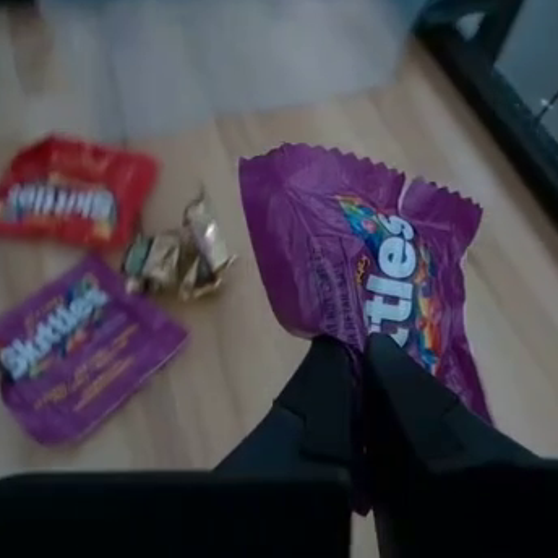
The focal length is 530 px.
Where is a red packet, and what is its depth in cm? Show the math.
Position in the image: (75, 187)
Edge pixels: (0, 181), (143, 200)
Size in pixels = √((143 − 0)² + (200 − 181)²) = 144 px
True size ≈ 7.8 cm
Distance = focal length × true size ÷ size in pixels = 530 × 7.8 ÷ 144 = 28.7 cm
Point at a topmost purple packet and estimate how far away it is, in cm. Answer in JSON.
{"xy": [359, 239], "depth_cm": 11.7}
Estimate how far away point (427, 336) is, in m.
0.12
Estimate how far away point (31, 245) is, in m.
0.28
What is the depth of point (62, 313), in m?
0.25
